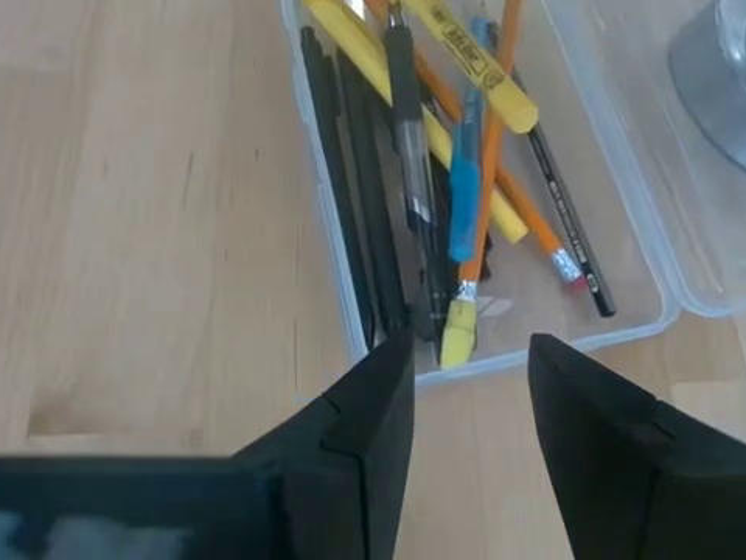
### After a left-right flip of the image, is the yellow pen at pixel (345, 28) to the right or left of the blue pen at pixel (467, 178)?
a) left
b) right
b)

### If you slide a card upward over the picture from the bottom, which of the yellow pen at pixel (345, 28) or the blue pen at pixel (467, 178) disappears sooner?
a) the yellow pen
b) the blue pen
b)

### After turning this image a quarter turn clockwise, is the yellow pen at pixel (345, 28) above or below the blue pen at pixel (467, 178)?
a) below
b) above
b)

